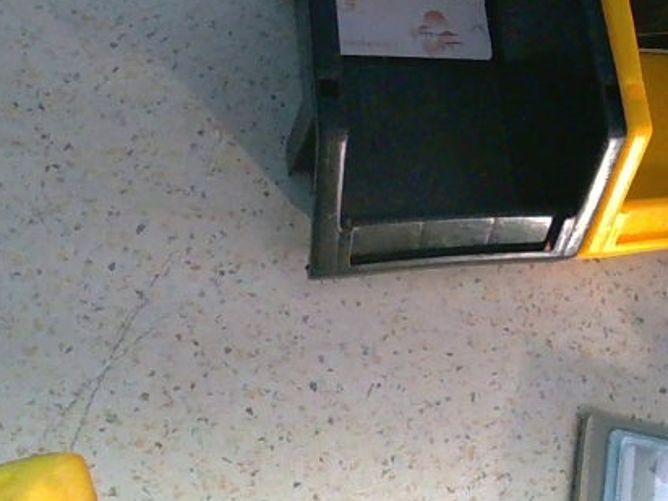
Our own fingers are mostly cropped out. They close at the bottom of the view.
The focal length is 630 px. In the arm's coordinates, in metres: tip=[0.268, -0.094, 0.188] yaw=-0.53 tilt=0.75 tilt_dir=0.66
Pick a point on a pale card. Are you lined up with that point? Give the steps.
Pale card: pixel (412, 0)
Going straight down, the gripper lands at: (266, 434)
Offset right in the picture ≈ 0.058 m
Offset up in the picture ≈ 0.203 m
Picture right, in the arm's axes = (cos(yaw), sin(yaw)) = (cos(-0.53), sin(-0.53)) = (0.863, -0.506)
Picture up, in the arm's axes = (-sin(yaw), cos(yaw)) = (0.506, 0.863)
Move = offset right × picture right + offset up × picture up = 0.058 × (0.863, -0.506) + 0.203 × (0.506, 0.863) = (0.153, 0.146) m
Target = tip + move = (0.268, -0.094) + (0.153, 0.146) = (0.421, 0.052) m
Distance to move = √(0.153² + 0.146²) = 0.211 m
Lined up (within 0.02 m)? 0.211 ≥ 0.02, so no
